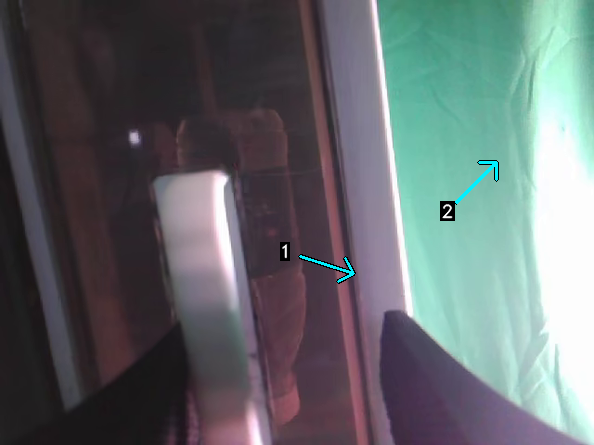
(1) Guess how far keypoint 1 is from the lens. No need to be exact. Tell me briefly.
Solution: Estimated at 13 centimeters.
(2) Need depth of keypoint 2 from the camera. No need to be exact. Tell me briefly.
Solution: Maybe 35 centimeters.
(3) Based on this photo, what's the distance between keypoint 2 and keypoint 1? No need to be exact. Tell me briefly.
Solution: Just about 26 centimeters.
